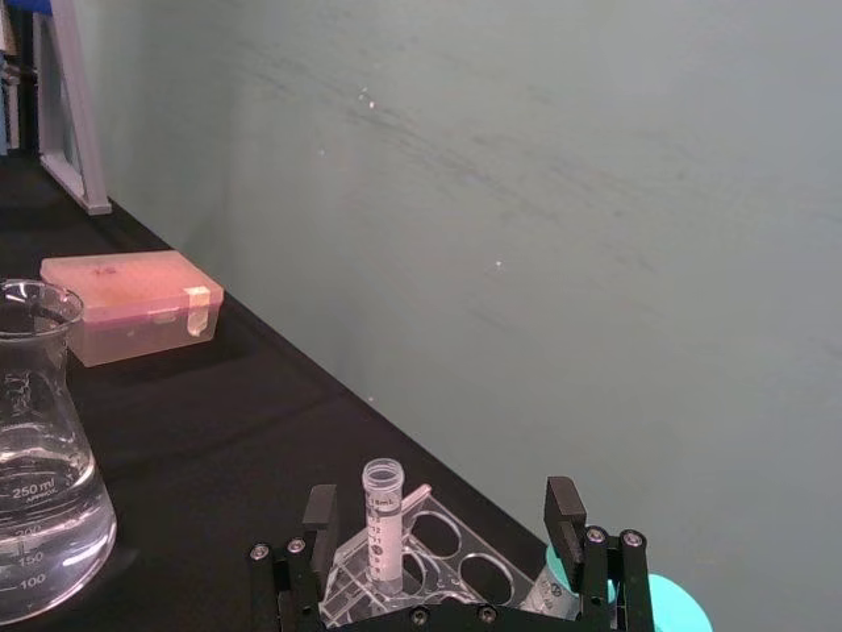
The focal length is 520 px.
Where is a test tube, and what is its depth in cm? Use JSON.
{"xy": [383, 520], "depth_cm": 23.5}
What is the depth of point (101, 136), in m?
1.337
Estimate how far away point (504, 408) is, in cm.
80.9
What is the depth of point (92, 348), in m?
0.394
